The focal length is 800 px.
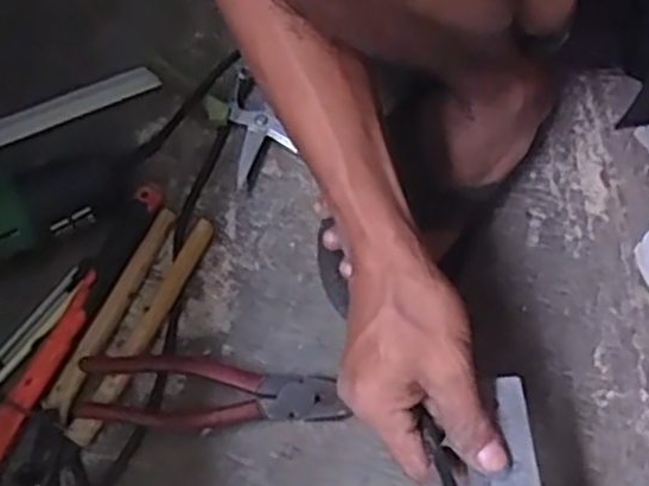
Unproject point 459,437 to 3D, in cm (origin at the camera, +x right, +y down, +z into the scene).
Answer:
(7.0, 10.2, 41.8)

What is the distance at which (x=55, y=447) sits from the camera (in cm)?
54.4

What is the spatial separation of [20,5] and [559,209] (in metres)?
0.558

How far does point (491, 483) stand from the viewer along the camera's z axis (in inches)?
16.63

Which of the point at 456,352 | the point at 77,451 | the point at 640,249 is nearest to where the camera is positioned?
the point at 456,352

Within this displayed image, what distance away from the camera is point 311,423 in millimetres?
560

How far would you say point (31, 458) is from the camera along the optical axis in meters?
0.548

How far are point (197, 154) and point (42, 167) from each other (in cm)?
12.3

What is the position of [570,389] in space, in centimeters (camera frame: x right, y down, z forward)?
(17.3, 10.3, 56.3)

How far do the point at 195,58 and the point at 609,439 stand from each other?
0.459m

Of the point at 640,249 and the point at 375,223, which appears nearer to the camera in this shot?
the point at 375,223

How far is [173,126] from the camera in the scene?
0.652 m

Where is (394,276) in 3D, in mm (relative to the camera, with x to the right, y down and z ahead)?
(37, 18, 420)

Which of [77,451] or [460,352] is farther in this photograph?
[77,451]

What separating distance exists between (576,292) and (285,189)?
0.240 meters

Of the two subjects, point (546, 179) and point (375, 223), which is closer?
point (375, 223)

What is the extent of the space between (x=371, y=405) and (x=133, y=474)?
214 mm

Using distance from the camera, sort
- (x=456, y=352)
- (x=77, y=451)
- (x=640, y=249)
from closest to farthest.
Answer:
1. (x=456, y=352)
2. (x=77, y=451)
3. (x=640, y=249)

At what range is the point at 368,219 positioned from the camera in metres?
0.431

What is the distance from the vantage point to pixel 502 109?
560 mm

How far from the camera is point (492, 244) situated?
2.016ft

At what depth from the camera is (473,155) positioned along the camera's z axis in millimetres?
584

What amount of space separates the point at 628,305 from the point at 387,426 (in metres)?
0.267
